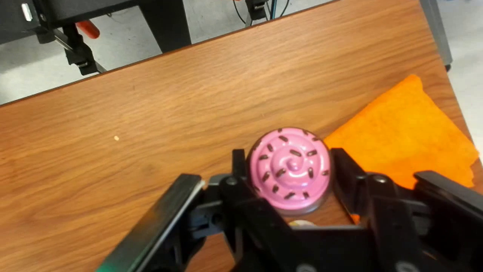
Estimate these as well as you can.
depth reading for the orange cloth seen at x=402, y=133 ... 0.322 meters.
